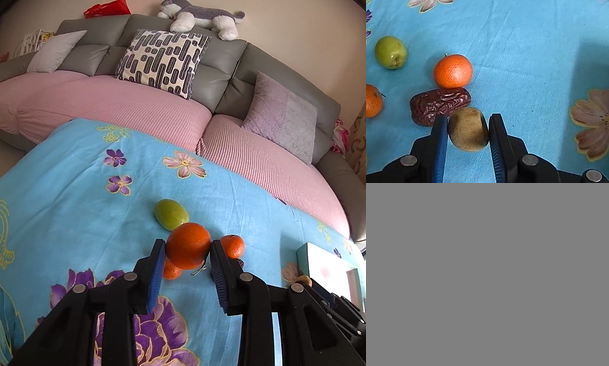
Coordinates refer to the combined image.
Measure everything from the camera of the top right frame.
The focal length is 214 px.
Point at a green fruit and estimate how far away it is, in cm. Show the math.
Pixel: (390, 52)
Opposite edges: (391, 35), (391, 70)
Span in pixels = 70 - 35 = 35 px
Real span ≈ 4.1 cm
Depth = focal length × real span / span in pixels = 214 × 4.1 / 35 = 25.1 cm
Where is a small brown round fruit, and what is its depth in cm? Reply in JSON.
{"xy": [468, 129], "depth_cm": 10.9}
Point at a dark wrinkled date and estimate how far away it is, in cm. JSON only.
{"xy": [440, 106], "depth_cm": 17.8}
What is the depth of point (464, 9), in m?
0.295
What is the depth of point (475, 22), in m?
0.270
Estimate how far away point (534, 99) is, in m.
0.182
